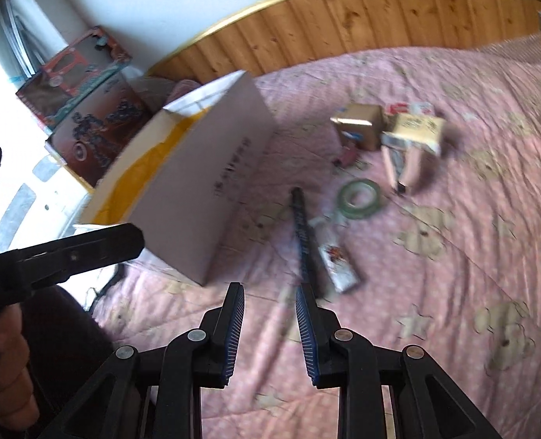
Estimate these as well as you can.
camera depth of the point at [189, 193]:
0.245 metres
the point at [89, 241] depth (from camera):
0.090 metres
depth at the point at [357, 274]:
0.195 metres
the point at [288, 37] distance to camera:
0.540 metres
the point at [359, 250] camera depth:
0.207 metres
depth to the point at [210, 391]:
0.179 metres
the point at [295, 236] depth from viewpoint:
0.249 metres
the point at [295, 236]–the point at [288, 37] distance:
0.608 metres
